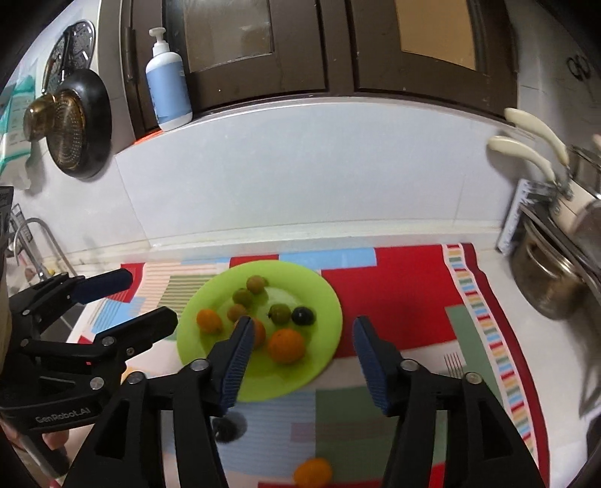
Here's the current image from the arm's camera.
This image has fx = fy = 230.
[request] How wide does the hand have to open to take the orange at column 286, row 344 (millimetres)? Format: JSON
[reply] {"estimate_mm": 40}
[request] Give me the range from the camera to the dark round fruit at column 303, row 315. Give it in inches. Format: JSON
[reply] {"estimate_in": 10.5}
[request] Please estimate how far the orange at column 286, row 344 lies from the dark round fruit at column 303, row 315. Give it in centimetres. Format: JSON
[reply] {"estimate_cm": 4.9}
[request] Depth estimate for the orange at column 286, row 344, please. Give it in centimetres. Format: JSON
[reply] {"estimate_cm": 22.6}
